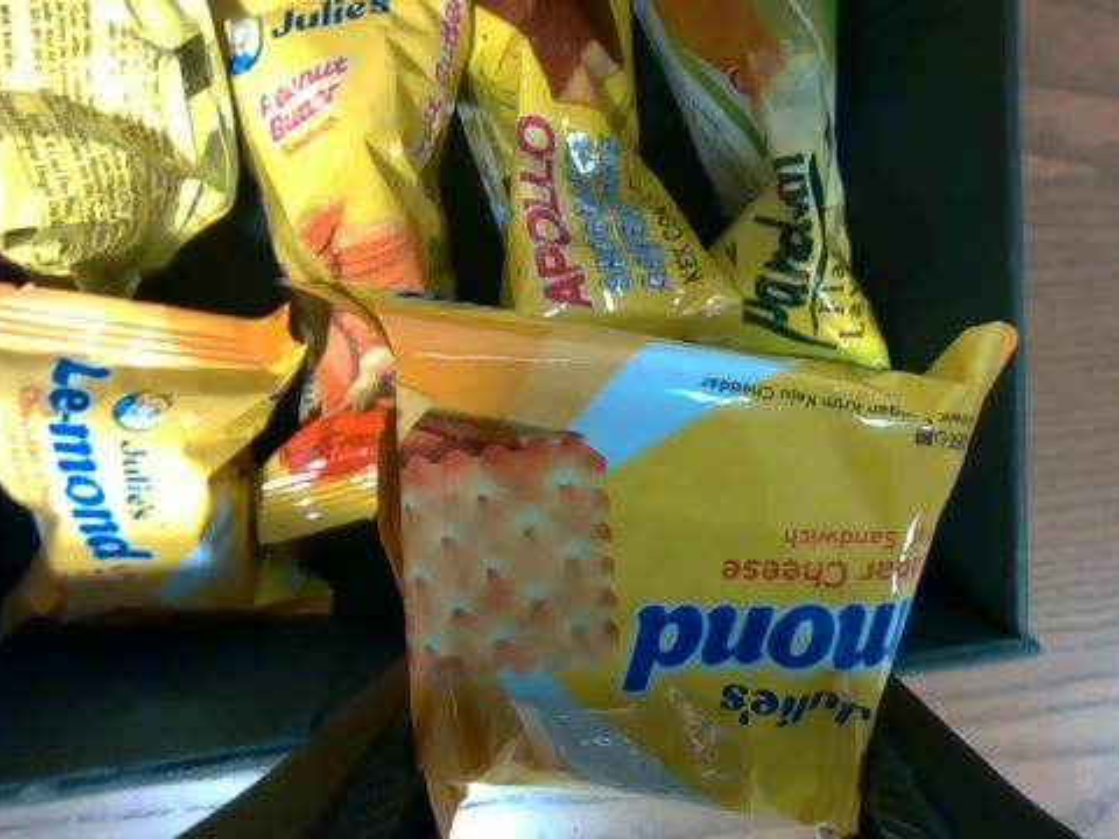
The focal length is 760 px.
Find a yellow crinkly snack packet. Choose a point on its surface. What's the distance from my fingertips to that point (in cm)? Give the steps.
Where the fingertips would meet: pixel (625, 688), depth ≈ 9.5 cm
Yellow crinkly snack packet: pixel (101, 395), depth ≈ 12.7 cm
Forward = object depth - fingertip depth = 12.7 - 9.5 = 3.2 cm
Right of the fingertips ≈ -8.9 cm
Down from the fingertips ≈ -3.8 cm
Distance = sqrt(forward^2 + right^2 + down^2) = sqrt(3.2^2 + (-8.9)^2 + (-3.8)^2) = 10.2 cm
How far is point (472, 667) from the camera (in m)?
0.072
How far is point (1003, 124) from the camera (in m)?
0.126
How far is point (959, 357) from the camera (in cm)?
7.6
